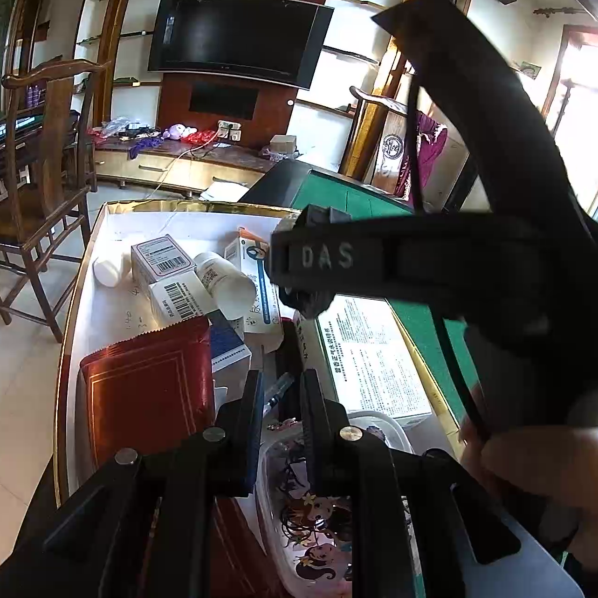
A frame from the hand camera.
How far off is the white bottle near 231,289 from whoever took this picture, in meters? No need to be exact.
The camera is 0.18 m from the white bottle near 231,289.
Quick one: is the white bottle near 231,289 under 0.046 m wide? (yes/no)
Yes
